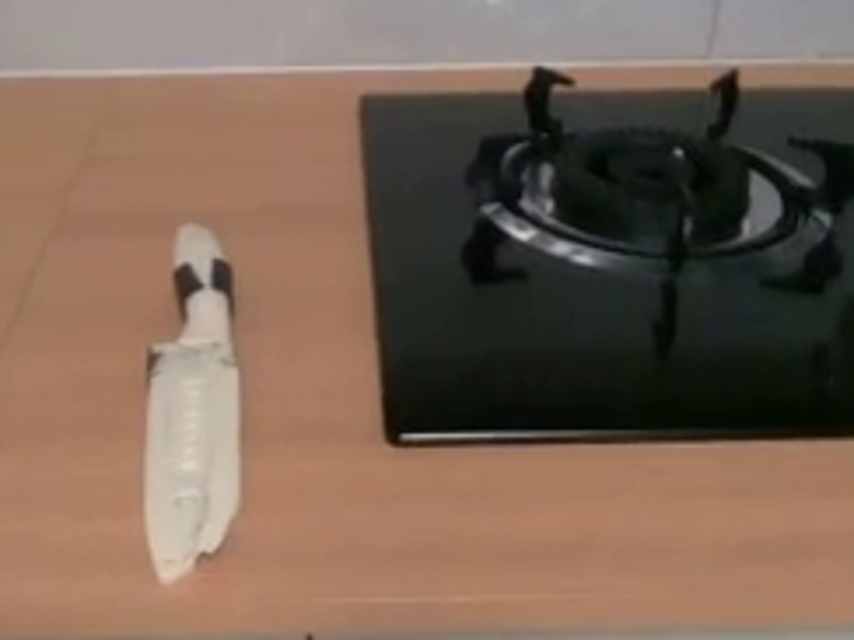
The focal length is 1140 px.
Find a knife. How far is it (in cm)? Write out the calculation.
Location: (201, 407)
Endpoints: (148, 403), (239, 403)
Size in the image = 239 − 148 = 91 px
Actual size ≈ 4.2 cm
Depth = focal length × actual size ÷ size in the image = 1140 × 4.2 ÷ 91 = 52.6 cm
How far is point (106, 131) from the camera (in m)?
0.808
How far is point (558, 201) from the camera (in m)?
0.694
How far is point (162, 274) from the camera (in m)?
0.645
